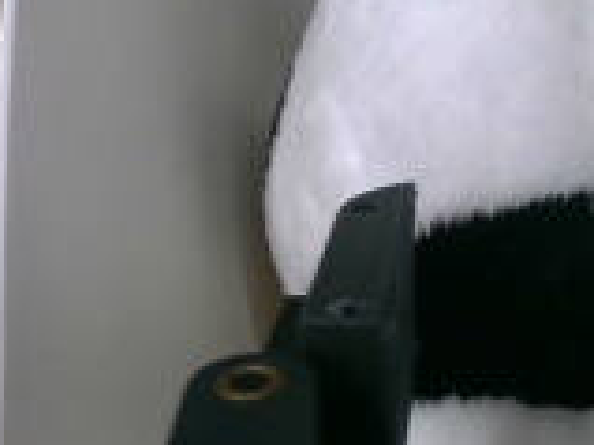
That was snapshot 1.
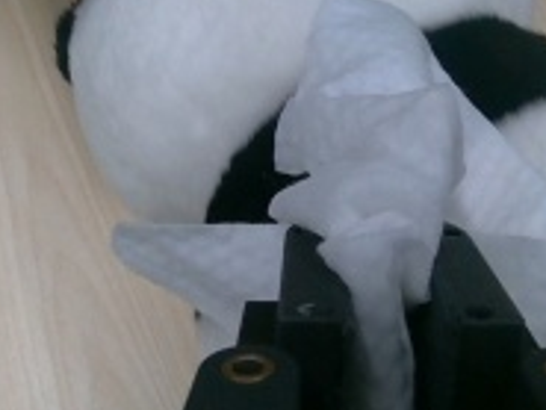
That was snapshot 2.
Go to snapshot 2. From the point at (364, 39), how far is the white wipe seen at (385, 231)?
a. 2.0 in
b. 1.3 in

a

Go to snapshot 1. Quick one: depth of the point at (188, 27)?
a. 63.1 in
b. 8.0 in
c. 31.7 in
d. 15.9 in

b

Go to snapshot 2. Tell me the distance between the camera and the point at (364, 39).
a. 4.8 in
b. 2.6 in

a

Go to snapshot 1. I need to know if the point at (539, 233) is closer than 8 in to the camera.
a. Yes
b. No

a

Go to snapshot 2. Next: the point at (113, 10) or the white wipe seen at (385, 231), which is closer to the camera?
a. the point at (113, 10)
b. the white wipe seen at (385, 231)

b

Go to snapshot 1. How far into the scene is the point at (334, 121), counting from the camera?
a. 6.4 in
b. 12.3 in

a

